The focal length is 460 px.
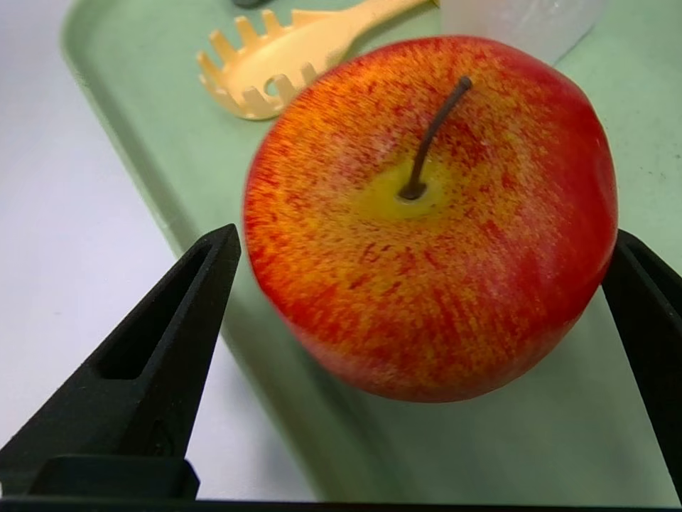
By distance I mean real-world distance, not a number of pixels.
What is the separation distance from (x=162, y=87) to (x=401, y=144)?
0.15m

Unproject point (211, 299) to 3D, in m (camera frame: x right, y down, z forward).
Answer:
(-0.030, 0.010, 0.109)

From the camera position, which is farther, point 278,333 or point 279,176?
point 278,333

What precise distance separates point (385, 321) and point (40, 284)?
158 mm

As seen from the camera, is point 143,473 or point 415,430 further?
point 415,430

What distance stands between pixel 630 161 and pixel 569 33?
0.05 m

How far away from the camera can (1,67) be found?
0.763 ft

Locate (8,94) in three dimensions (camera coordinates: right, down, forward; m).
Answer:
(-0.153, -0.075, 0.225)

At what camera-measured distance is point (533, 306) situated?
0.248 ft

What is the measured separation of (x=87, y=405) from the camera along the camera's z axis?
0.243 feet

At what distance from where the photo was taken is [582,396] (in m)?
0.13

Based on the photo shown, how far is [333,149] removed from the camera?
93mm

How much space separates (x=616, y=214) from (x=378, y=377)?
5.5cm

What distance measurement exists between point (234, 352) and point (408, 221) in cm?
8.6

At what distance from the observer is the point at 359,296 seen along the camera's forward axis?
8.0 centimetres

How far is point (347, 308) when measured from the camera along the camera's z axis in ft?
0.27

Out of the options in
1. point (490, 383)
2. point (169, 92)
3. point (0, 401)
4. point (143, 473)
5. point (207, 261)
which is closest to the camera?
point (143, 473)

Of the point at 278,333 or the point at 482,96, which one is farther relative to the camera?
the point at 278,333

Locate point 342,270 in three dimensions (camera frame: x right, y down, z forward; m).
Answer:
(0.000, 0.003, 0.082)

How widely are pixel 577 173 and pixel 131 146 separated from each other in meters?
0.17

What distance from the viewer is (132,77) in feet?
0.68

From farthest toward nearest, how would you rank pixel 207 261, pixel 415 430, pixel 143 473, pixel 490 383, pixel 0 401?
pixel 0 401 > pixel 415 430 > pixel 207 261 > pixel 490 383 > pixel 143 473

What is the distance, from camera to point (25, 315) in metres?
0.18
